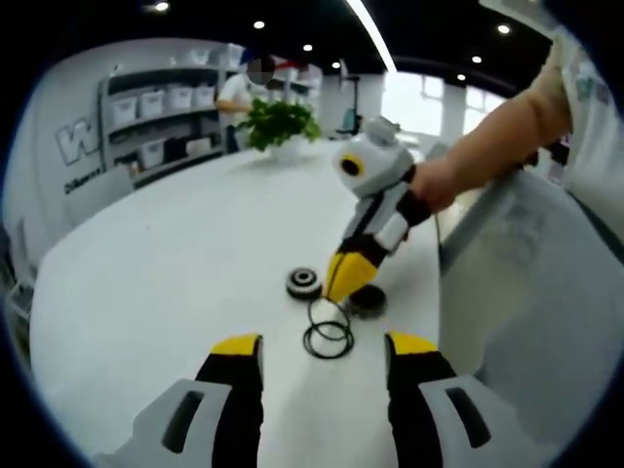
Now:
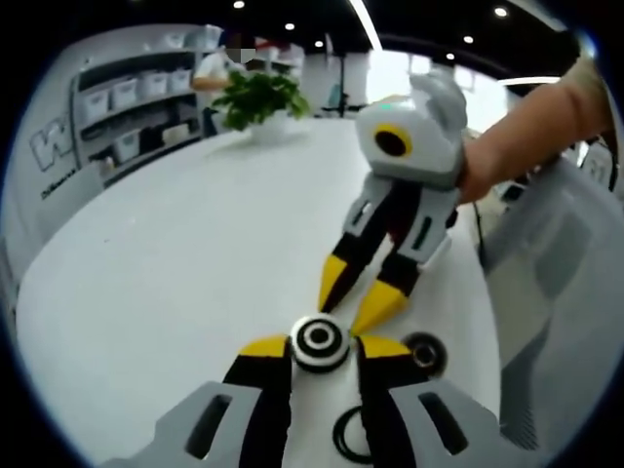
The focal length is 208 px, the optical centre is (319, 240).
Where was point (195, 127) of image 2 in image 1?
[217, 141]
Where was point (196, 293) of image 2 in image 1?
[228, 259]
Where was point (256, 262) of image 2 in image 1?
[271, 243]
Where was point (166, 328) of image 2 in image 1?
[204, 277]
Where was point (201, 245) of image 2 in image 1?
[232, 232]
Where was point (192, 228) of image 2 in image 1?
[224, 222]
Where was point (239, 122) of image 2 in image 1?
[260, 143]
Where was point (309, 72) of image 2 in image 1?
[326, 93]
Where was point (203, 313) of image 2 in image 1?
[232, 269]
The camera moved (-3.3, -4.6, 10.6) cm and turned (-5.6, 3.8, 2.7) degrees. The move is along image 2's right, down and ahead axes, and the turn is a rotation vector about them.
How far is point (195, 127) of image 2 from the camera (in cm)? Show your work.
In image 1: (217, 141)
Lens distortion: too large to triangulate
Depth ≈ 205.7 cm
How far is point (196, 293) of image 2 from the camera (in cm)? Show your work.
In image 1: (228, 259)
Lens distortion: too large to triangulate
Depth ≈ 17.5 cm
